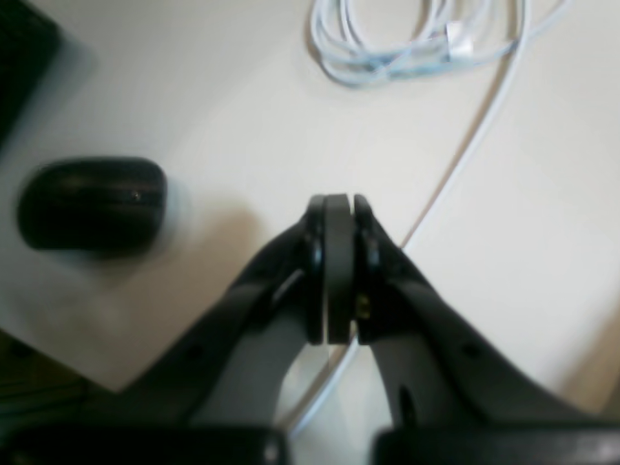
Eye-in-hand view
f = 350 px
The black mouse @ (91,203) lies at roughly twenty-three centimetres from the camera.
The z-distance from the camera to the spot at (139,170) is twenty-three centimetres.
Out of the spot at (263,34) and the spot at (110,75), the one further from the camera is the spot at (110,75).
